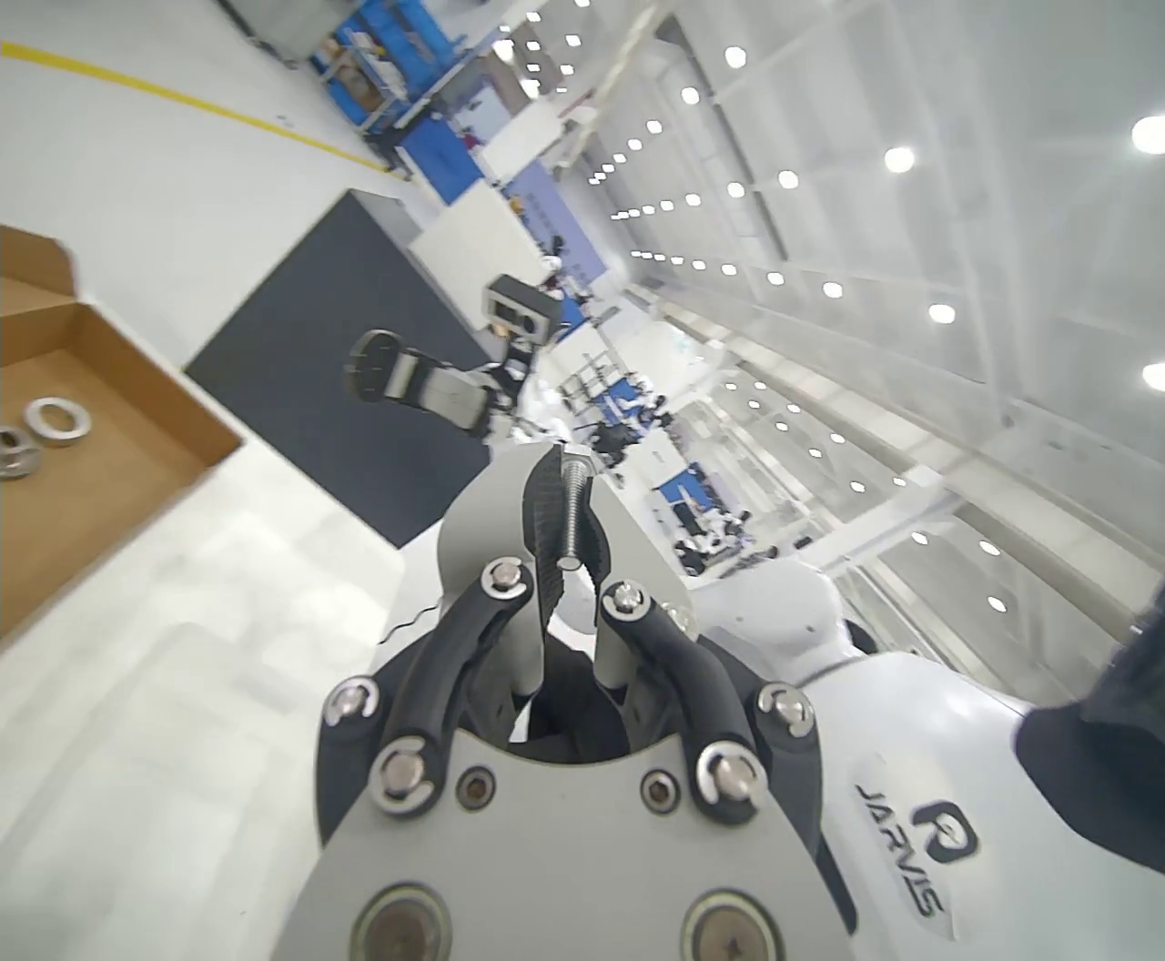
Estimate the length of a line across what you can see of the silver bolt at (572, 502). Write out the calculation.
True span ~ 3.3 cm
Edge pixels: (566, 569), (577, 460)
Span in pixels = sqrt((577 - 566)**2 + (569 - 460)**2) = 110 px
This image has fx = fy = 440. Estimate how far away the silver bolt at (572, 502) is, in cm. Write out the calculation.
Distance from the camera = focal length * true span / span in pixels = 440 * 3.3 / 110 = 13.2 cm
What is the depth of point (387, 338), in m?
0.342
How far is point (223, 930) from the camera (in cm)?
29.7
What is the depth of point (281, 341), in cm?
106.0
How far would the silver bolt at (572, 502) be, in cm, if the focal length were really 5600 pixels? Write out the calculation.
Distance from the camera = focal length * true span / span in pixels = 5600 * 3.3 / 110 = 168.0 cm
